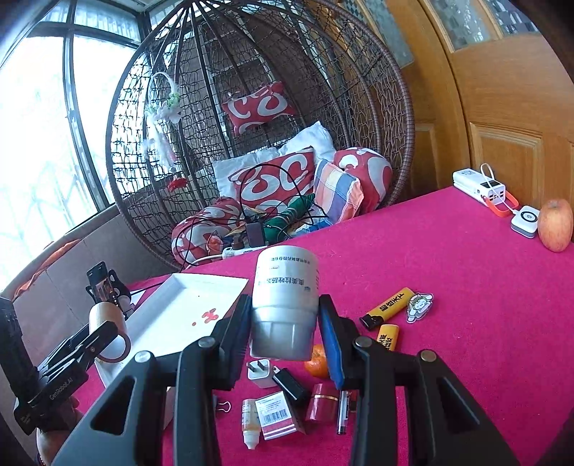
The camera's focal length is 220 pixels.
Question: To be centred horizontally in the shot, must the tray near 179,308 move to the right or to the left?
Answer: right

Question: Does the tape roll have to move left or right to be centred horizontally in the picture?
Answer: right

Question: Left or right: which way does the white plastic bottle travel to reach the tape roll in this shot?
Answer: left

